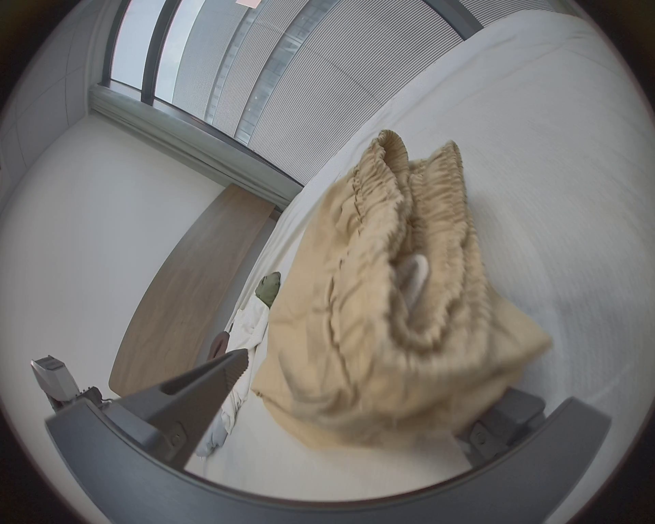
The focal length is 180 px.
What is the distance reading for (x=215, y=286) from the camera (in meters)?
0.87

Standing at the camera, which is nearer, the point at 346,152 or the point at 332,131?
the point at 346,152

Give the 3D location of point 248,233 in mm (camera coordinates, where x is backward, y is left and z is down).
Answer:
(-1088, 508, -194)

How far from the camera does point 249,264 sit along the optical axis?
3.407ft

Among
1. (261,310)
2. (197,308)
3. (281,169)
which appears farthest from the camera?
(281,169)

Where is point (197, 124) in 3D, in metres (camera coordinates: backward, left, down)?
(-0.868, 0.910, -0.974)

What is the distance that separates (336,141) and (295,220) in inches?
25.46

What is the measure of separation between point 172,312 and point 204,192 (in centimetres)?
86.2

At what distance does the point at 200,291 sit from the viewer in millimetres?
813

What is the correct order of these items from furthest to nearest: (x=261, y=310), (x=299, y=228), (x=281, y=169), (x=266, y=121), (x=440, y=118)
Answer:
(x=281, y=169)
(x=266, y=121)
(x=299, y=228)
(x=261, y=310)
(x=440, y=118)

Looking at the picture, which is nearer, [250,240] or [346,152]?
[346,152]

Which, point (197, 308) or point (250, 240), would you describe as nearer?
point (197, 308)

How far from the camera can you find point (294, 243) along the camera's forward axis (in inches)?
18.48

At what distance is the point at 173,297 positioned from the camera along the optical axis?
72.5cm

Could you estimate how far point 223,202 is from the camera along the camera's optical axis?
1.06 metres

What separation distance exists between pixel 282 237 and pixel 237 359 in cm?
64.4

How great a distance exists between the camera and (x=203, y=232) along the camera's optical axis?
0.93 m

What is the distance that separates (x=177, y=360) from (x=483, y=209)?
3.627ft

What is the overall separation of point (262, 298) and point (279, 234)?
19.27 inches

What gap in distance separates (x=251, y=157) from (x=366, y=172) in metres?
1.22

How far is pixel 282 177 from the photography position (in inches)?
42.76

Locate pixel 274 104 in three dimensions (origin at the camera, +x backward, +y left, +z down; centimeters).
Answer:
(-79.2, 30.8, -92.1)

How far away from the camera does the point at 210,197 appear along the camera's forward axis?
110.3cm
